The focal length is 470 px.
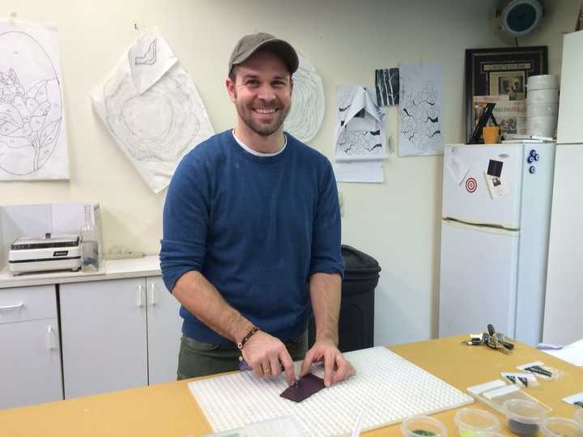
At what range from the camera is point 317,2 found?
9.50 ft

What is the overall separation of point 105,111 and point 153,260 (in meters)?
0.84

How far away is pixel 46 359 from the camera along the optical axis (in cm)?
219

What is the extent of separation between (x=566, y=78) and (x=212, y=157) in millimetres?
2226

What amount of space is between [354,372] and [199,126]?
6.27 feet

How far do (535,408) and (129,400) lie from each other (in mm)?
890

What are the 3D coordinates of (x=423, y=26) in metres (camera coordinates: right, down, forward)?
(0.88, -1.28, 3.15)

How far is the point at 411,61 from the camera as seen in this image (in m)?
3.13

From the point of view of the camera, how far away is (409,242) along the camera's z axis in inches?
130

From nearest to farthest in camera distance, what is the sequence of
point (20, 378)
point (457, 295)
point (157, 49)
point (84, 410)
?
1. point (84, 410)
2. point (20, 378)
3. point (157, 49)
4. point (457, 295)

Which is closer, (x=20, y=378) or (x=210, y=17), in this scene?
(x=20, y=378)

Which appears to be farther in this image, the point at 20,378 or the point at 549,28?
the point at 549,28

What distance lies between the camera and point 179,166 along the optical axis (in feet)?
4.42

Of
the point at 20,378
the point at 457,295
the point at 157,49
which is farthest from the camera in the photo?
the point at 457,295

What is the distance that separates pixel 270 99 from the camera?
129 centimetres

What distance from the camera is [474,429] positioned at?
36.7 inches

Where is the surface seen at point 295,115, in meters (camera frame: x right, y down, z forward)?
(0.02, -0.64, 2.91)

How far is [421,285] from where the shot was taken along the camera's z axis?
336 cm

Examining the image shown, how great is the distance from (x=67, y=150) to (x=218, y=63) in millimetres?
966

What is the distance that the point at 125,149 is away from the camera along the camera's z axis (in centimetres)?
260

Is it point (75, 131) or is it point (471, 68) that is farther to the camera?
point (471, 68)

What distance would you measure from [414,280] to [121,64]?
2335mm

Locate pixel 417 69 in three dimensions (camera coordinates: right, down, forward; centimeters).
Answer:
(84, -99, 314)
